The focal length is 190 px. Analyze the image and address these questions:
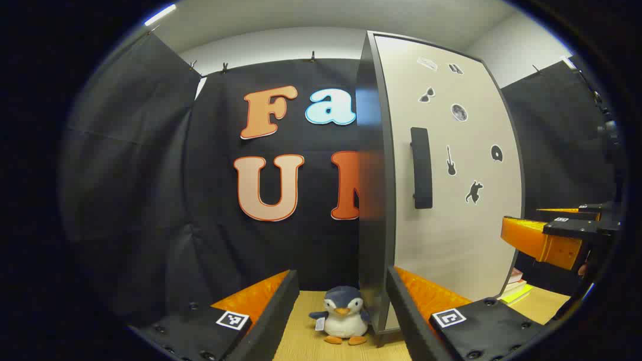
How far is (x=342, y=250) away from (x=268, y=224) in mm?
313

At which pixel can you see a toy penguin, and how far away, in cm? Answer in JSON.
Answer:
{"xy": [342, 322], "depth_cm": 38.5}

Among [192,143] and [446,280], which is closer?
[446,280]

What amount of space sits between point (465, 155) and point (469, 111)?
121 millimetres

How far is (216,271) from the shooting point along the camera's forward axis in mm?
688

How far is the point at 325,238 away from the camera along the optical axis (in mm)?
699

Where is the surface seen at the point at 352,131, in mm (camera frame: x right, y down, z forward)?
(123, -223, 728)

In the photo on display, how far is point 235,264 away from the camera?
0.687 m

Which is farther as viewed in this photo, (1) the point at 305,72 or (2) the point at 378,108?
(1) the point at 305,72

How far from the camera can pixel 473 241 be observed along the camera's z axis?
0.882ft

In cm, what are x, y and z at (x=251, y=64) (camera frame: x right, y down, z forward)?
(-40.5, -72.9, 82.0)

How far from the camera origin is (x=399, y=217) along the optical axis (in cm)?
29.3

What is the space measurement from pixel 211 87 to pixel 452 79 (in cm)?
106.9

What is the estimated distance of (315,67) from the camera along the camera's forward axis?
31.06 inches

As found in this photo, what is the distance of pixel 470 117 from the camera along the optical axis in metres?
0.289

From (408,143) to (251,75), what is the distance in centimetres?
90.5

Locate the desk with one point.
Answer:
(310, 360)

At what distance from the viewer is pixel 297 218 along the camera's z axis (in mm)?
707
